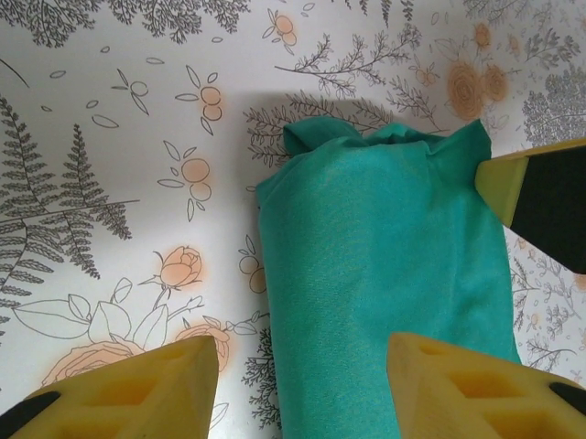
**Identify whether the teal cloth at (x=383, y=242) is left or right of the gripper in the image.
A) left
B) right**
B) right

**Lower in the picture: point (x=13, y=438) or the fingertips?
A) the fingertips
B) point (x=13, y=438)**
B) point (x=13, y=438)

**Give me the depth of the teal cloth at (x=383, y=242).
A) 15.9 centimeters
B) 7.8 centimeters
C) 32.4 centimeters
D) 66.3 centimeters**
A) 15.9 centimeters

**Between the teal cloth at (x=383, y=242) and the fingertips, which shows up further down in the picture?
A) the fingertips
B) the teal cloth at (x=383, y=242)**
A) the fingertips

